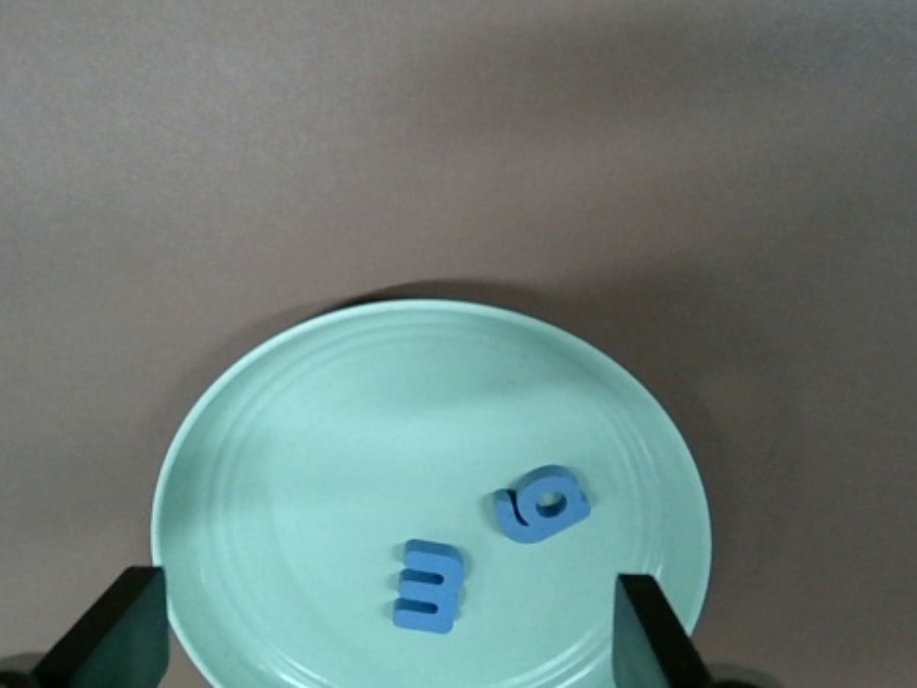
**What's the actual width across the blue E-like letter?**
0.024 m

**Say the depth of the green plate.**
0.282 m

**I need the actual distance from the green plate located at (x=317, y=432) to the blue E-like letter located at (x=429, y=587), not the on-screen one.**
0.074 m

